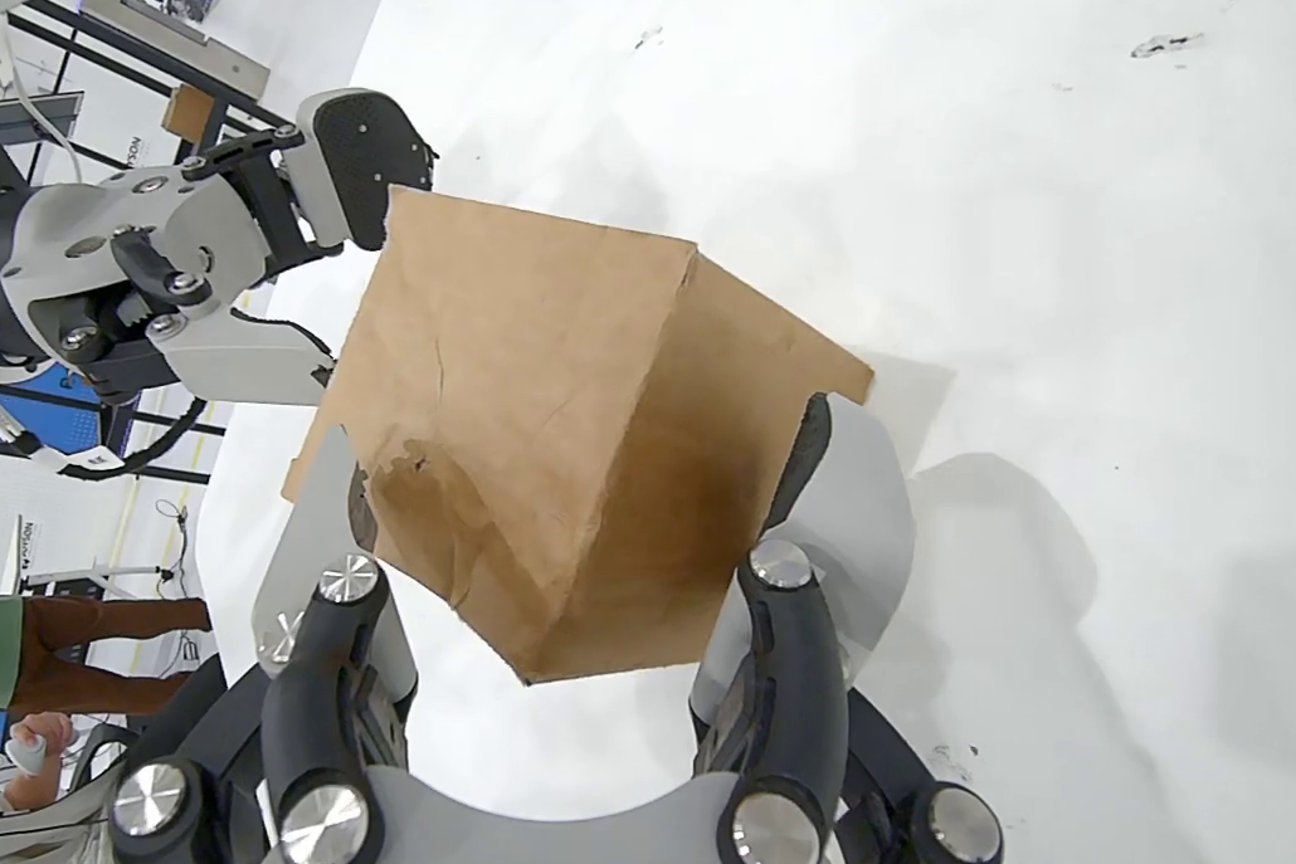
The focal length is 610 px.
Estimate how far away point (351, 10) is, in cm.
248.4
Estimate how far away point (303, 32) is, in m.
2.968
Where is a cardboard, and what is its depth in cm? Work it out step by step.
Location: (569, 411)
Edges: (439, 594), (665, 238)
Size in pixels = √((665 − 439)² + (594 − 238)²) = 422 px
Real size ≈ 7.4 cm
Depth = focal length × real size / size in pixels = 610 × 7.4 / 422 = 10.7 cm
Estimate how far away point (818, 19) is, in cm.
18.2
